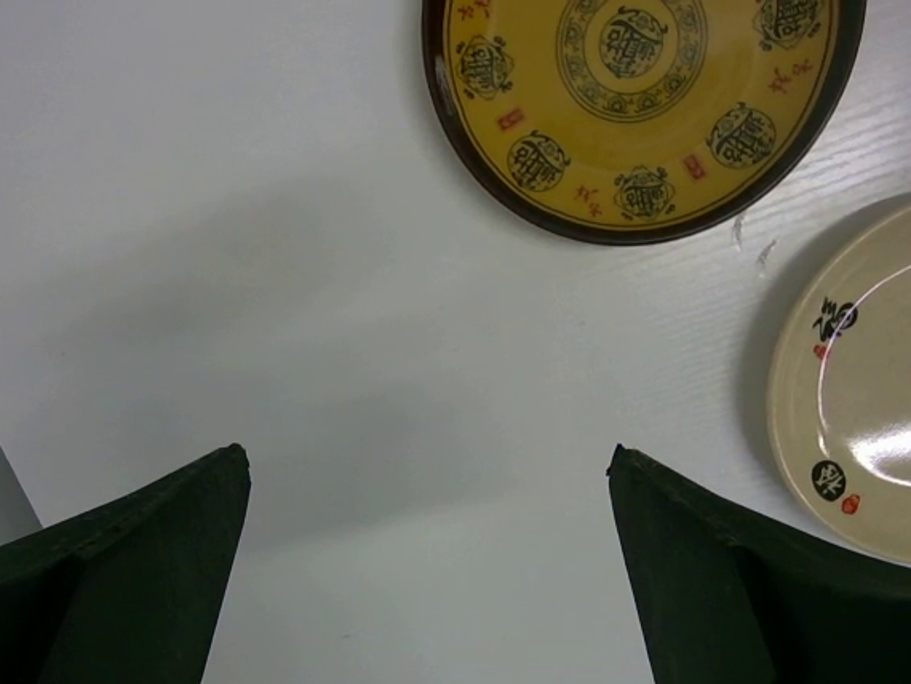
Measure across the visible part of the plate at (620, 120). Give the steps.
Real span ~ 13.7 cm
Opposite edges: (441, 122), (825, 122)
Apparent span = 825 - 441 = 384 px
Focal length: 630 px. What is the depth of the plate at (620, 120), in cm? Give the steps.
Depth = focal length * real span / apparent span = 630 * 13.7 / 384 = 22.5 cm
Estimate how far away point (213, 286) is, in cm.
26.8
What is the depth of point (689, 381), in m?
0.261
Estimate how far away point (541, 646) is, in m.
0.299
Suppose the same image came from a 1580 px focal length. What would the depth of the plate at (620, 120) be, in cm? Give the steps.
Depth = focal length * real span / apparent span = 1580 * 13.7 / 384 = 56.4 cm
